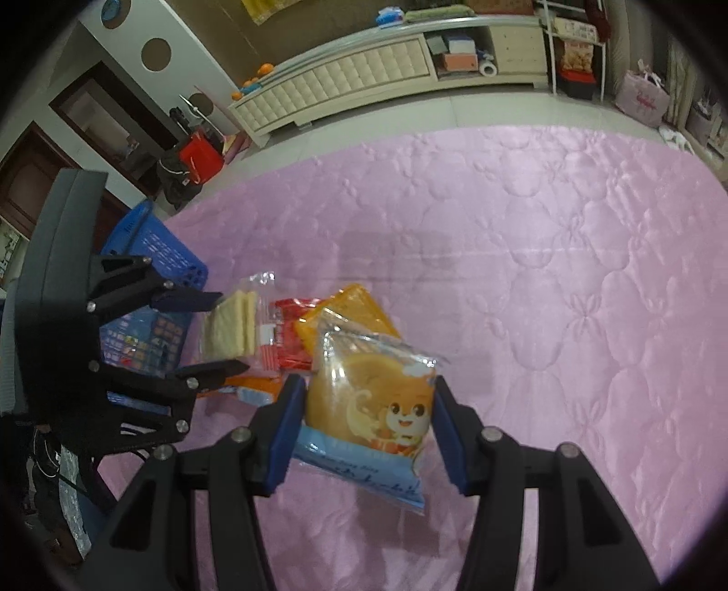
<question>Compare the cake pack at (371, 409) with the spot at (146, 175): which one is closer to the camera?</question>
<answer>The cake pack at (371, 409).</answer>
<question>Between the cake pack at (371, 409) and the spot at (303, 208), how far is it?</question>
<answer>About 25.3 centimetres.</answer>
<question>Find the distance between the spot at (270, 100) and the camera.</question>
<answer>About 110.9 centimetres.</answer>
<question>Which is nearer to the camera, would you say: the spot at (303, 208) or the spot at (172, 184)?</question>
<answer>The spot at (303, 208).</answer>
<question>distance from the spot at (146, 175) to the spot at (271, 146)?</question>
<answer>About 292.5 centimetres.</answer>
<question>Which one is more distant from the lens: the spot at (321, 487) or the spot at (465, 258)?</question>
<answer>The spot at (465, 258).</answer>
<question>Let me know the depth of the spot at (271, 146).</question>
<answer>About 137.0 centimetres.</answer>
